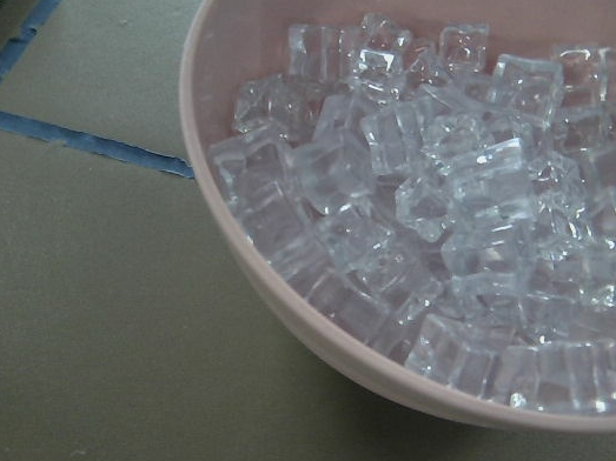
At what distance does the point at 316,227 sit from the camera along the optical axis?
0.594 ft

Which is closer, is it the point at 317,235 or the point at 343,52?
the point at 317,235

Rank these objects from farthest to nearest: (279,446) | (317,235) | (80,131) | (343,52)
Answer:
(80,131)
(343,52)
(279,446)
(317,235)

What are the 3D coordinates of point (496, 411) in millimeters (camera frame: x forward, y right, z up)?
(119, 42, -40)

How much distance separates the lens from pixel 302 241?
170mm

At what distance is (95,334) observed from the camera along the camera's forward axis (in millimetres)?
215

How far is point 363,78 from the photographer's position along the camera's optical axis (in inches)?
8.65

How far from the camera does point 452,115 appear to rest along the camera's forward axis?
0.689ft

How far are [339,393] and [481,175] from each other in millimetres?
99

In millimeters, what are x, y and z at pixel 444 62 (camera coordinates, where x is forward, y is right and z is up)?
(235, 59, 73)

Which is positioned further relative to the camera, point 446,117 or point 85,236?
point 85,236

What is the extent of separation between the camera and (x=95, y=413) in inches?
7.90

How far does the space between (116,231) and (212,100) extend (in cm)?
9.2

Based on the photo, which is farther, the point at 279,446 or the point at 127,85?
the point at 127,85

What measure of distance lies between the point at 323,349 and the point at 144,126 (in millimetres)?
170

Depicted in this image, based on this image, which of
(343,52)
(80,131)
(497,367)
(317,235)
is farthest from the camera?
(80,131)

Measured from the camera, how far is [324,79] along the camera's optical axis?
0.219 metres

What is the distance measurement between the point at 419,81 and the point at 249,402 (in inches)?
5.74

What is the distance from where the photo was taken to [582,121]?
21.8 cm

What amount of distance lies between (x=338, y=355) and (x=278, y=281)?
0.024 m

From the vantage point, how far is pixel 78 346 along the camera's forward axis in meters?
0.212

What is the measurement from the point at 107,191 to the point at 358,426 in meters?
0.147

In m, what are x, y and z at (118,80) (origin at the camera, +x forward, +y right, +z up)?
(0.278, -0.094, 0.075)
